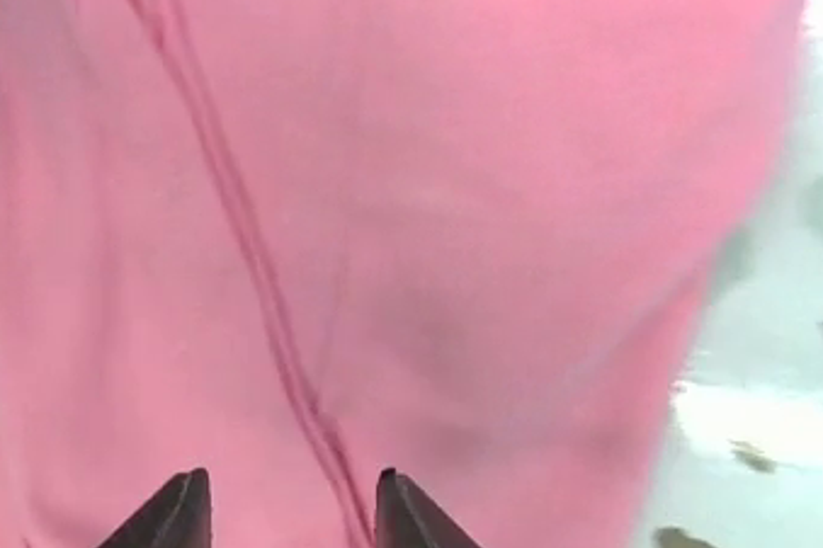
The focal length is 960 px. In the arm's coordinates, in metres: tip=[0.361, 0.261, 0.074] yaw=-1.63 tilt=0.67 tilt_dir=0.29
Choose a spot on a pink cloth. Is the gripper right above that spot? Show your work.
Pink cloth: at (282, 134)
Going straight down, the gripper lands at: (355, 407)
Error right in the image ≈ -0.014 m
Error up in the image ≈ 0.054 m
Image right, in the arm's axes = (cos(yaw), sin(yaw)) = (cos(-1.63), sin(-1.63)) = (-0.059, -0.998)
Image up, in the arm's axes = (-sin(yaw), cos(yaw)) = (0.998, -0.059)
Move = error right · image right + error up · image up = -0.014 · (-0.059, -0.998) + 0.054 · (0.998, -0.059) = (0.055, 0.011) m
Goal = tip + move = (0.361, 0.261) + (0.055, 0.011) = (0.416, 0.272) m
Distance to move = √(0.055² + 0.011²) = 0.056 m
Lined up (within 0.02 m)? 0.056 ≥ 0.02, so no
